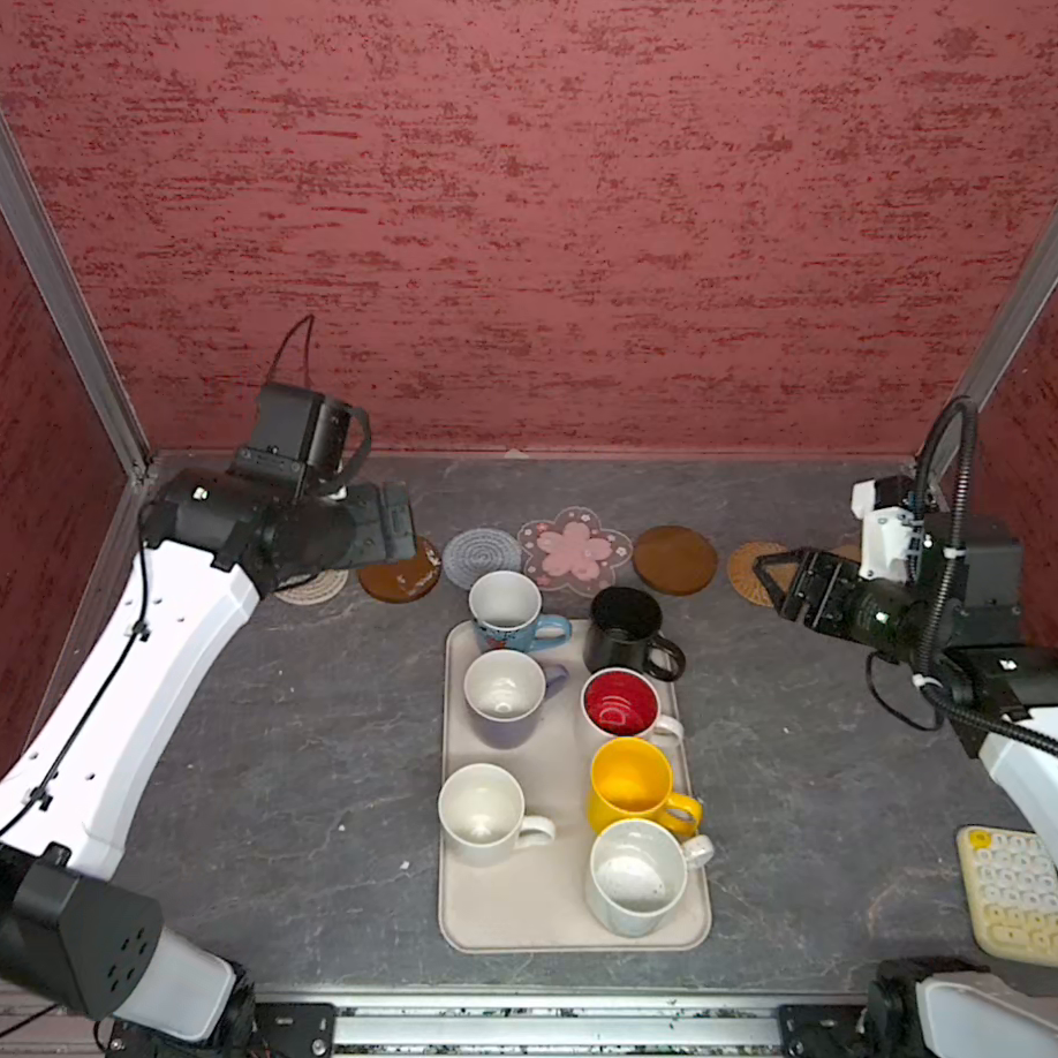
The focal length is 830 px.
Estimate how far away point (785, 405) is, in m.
1.190
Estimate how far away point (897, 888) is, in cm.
85.4
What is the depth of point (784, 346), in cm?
111.3
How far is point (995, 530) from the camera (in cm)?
59.8
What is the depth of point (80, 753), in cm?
43.5
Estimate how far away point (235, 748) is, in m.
0.958
